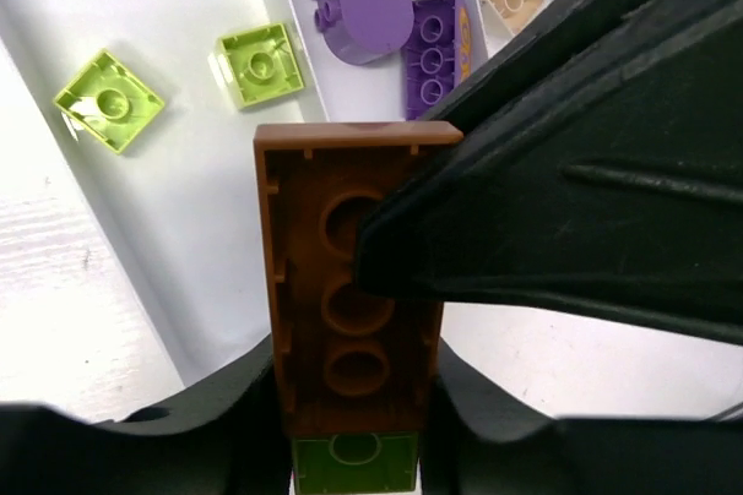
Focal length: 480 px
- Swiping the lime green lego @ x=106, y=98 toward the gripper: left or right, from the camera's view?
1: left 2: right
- 2
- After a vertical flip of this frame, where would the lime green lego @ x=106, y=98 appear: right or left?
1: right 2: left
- 2
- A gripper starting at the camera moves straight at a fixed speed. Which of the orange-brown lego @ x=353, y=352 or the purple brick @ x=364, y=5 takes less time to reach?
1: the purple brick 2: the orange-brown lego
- 2
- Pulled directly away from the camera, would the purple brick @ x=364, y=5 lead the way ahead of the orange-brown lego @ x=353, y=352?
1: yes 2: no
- 1
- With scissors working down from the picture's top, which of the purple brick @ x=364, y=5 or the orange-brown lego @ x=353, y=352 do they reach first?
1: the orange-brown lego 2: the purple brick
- 2
